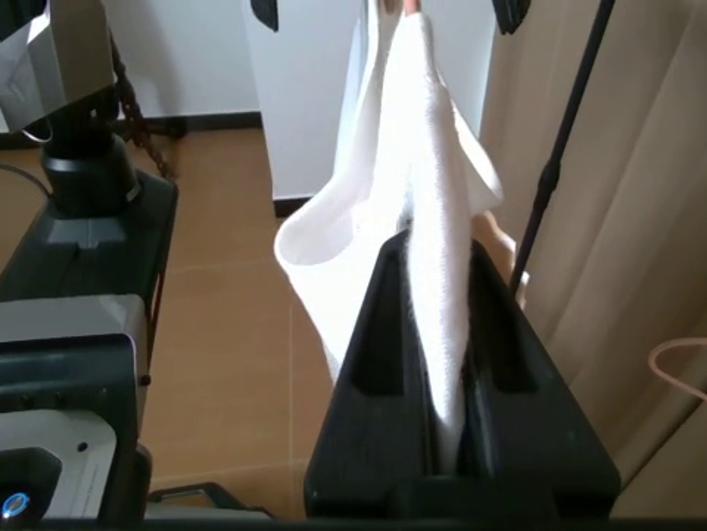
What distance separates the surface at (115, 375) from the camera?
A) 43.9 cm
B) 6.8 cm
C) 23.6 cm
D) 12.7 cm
A)
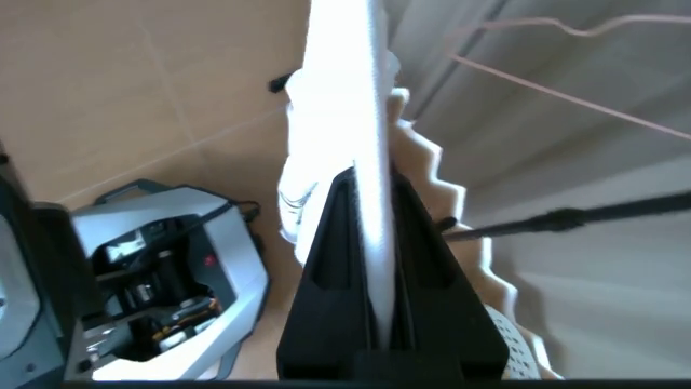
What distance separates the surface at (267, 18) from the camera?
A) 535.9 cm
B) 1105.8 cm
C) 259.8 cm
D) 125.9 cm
D)
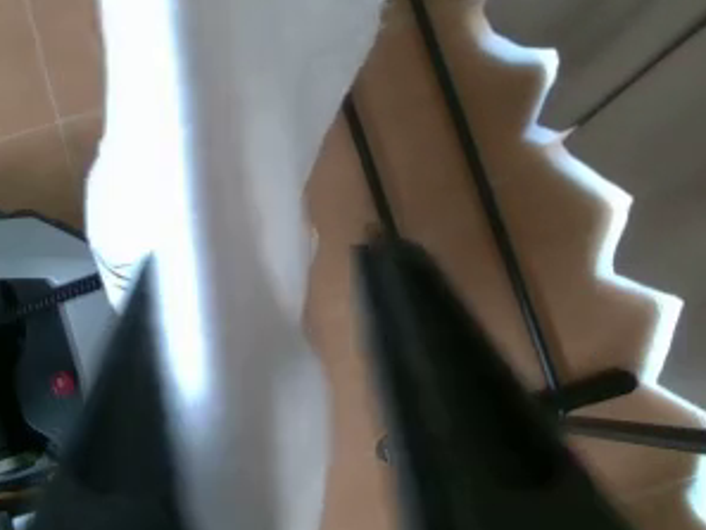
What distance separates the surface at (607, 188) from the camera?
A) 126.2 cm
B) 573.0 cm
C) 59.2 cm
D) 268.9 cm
A)
